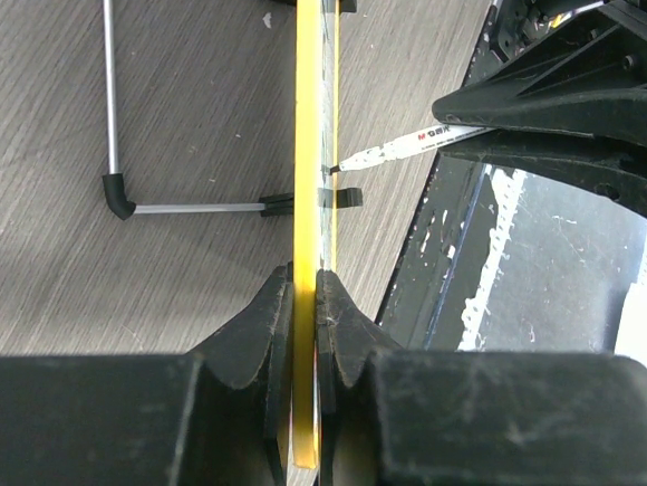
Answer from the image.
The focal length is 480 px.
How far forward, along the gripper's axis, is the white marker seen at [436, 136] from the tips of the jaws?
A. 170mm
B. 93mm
B. 93mm
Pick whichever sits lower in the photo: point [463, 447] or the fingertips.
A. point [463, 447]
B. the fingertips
A. point [463, 447]
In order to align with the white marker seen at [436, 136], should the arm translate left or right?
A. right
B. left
A. right
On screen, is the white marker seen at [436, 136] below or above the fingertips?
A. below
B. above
B. above
